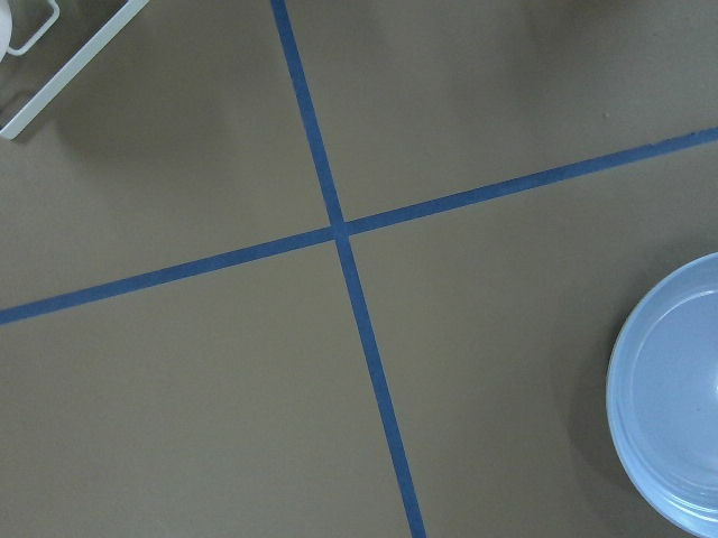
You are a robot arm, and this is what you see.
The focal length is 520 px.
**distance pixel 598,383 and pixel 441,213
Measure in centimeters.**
Estimated: 16.8 centimeters.

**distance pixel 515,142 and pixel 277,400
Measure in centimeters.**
Estimated: 24.8 centimeters.

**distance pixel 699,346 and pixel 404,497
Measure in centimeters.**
Estimated: 23.7 centimeters.

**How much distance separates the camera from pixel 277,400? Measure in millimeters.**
It's roughly 367 millimeters from the lens.

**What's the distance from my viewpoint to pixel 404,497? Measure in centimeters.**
I'd say 37.2 centimeters.

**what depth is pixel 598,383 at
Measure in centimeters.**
It's 37.7 centimeters away.

